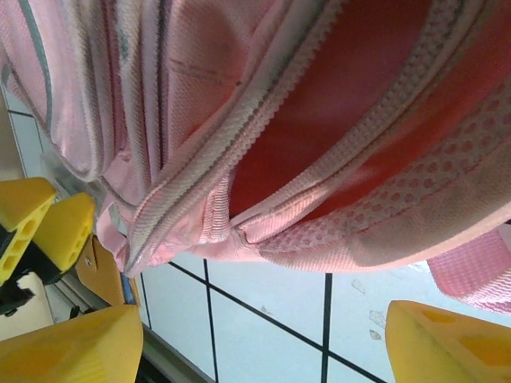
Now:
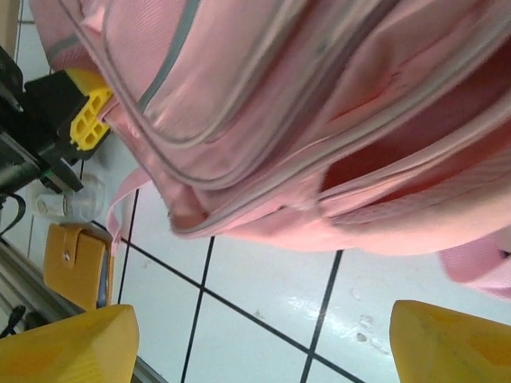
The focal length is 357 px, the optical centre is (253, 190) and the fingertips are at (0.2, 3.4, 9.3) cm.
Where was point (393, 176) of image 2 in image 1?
[304, 193]
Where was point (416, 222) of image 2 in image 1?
[348, 252]
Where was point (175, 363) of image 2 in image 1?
[206, 356]
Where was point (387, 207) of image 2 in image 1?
[310, 232]
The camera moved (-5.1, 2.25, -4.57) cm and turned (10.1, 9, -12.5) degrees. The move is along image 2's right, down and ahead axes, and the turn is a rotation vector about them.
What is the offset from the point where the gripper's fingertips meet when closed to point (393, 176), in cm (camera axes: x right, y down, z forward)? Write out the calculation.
Match in image 1: (304, 193)
Lens distortion: small
Without the rotation = (304, 193) rotated by (-10.1, -9, 12.5) degrees = (240, 261)
Parallax in x = 240 - 393 = -153 px
Pixels from centre = 240 - 253 = -13 px
Depth = (focal length × move right - pixels from centre × move ahead) / parallax = (357 × (-5.1) - (-13) × (-4.57)) / (-153) = (-1820.7 - 59.41) / (-153) = -1880.11 / (-153) = 12.3 cm
Right of the camera = (x - centre x) × depth / focal length = (393 - 253) × 12.3 / 357 = 4.8 cm
Down from the camera = (y - centre y) × depth / focal length = (176 - 190) × 12.3 / 357 = -0.5 cm
From the fingertips = (right, down, depth) - fingertips = (4.8, -0.5, 12.3) - (0.2, 3.4, 9.3) = (4.6, -3.9, 3.0) cm
If I closed now, would that point be between the fingertips? no
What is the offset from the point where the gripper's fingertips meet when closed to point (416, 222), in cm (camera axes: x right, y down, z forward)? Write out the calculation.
Match in image 1: (348, 252)
Lens distortion: small
Without the rotation = (348, 252) rotated by (-10.1, -9, 12.5) degrees = (271, 331)
Parallax in x = 271 - 416 = -145 px
Pixels from centre = 271 - 253 = 18 px
Depth = (focal length × move right - pixels from centre × move ahead) / parallax = (357 × (-5.1) - 18 × (-4.57)) / (-145) = (-1820.7 - (-82.26)) / (-145) = -1738.44 / (-145) = 12.0 cm
Right of the camera = (x - centre x) × depth / focal length = (416 - 253) × 12.0 / 357 = 5.5 cm
Down from the camera = (y - centre y) × depth / focal length = (222 - 190) × 12.0 / 357 = 1.1 cm
From the fingertips = (right, down, depth) - fingertips = (5.5, 1.1, 12.0) - (0.2, 3.4, 9.3) = (5.3, -2.3, 2.7) cm
If I closed now, would that point be between the fingertips? no
